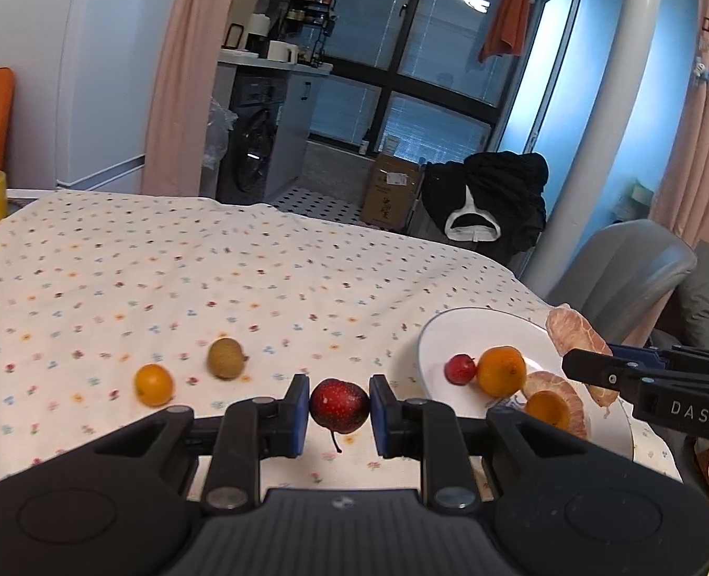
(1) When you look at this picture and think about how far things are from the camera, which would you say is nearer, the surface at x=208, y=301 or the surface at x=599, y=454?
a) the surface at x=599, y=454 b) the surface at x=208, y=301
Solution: a
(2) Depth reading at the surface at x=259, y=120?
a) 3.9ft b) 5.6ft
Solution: b
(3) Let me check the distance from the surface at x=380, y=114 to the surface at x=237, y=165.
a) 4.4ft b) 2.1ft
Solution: a
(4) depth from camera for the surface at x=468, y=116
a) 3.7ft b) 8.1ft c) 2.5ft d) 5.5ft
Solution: b
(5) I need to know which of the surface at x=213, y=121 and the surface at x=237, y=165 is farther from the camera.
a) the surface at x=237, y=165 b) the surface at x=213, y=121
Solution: a
